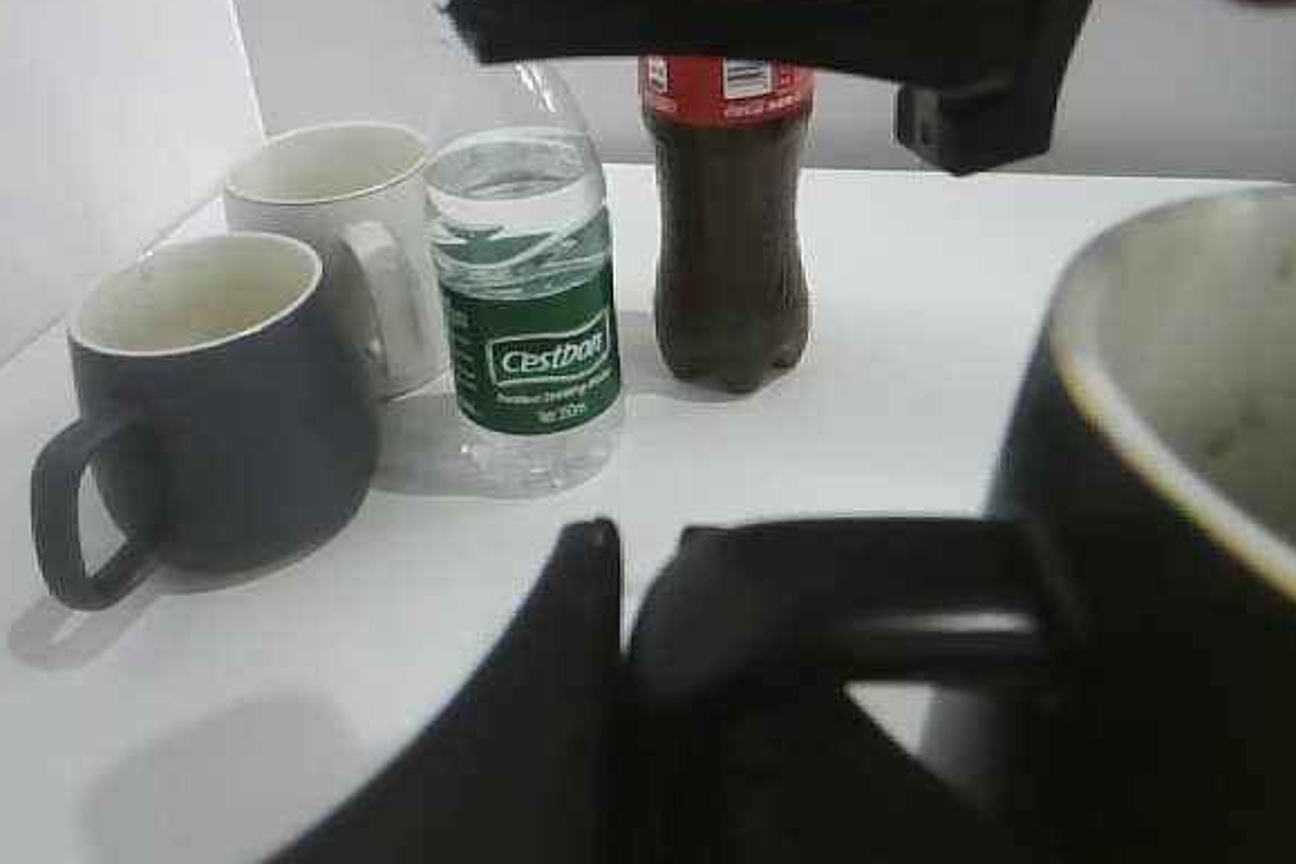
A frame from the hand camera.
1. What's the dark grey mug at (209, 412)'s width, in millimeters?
Approximately 102 mm
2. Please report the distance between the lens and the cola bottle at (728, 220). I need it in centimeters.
Approximately 39.9 cm
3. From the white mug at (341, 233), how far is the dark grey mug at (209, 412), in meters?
Approximately 0.099 m
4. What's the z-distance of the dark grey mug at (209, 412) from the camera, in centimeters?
Approximately 32.9 cm
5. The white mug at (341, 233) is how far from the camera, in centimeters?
Approximately 40.6 cm
